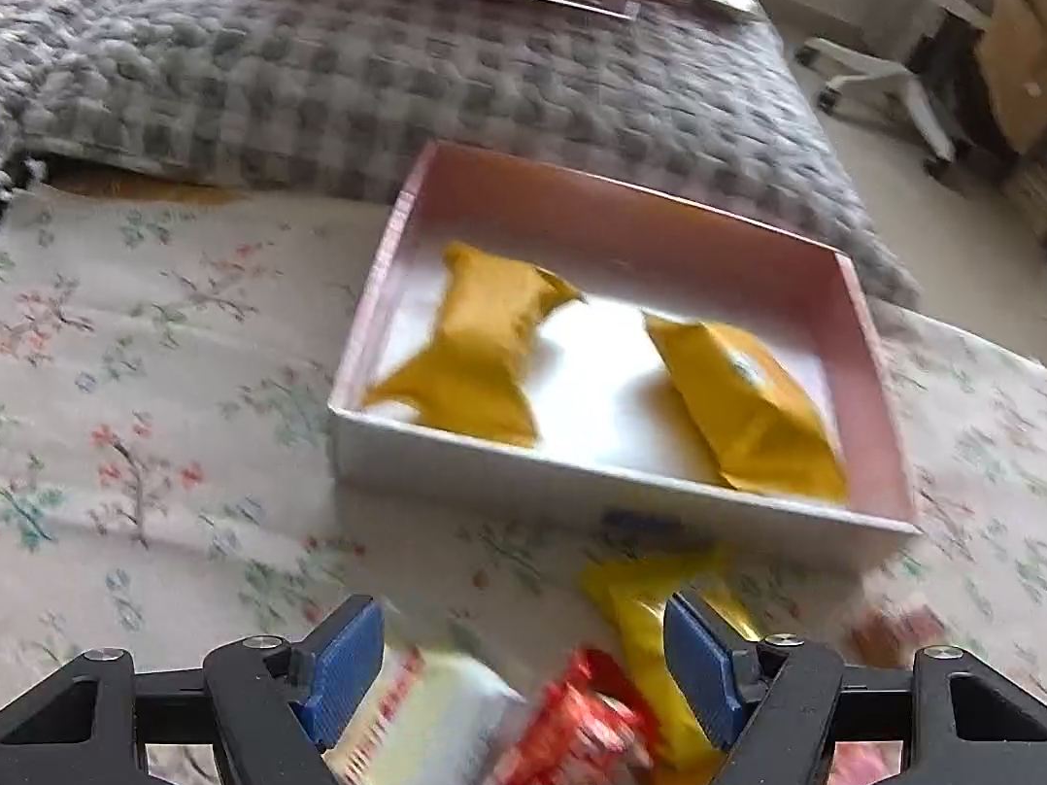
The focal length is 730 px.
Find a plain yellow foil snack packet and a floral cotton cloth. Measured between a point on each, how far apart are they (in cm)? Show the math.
Plain yellow foil snack packet: pixel (764, 431), depth ≈ 29.0 cm
Floral cotton cloth: pixel (106, 461), depth ≈ 25.9 cm
Gap across the image ≈ 27.0 cm
Depth gap = 29.0 - 25.9 = 3.1 cm
Straight-line distance = √(gap across the image² + depth gap²) = √(27.0² + 3.1²) = 27.2 cm
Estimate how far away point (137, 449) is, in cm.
26.7
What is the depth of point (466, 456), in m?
0.26
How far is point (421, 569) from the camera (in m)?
0.27
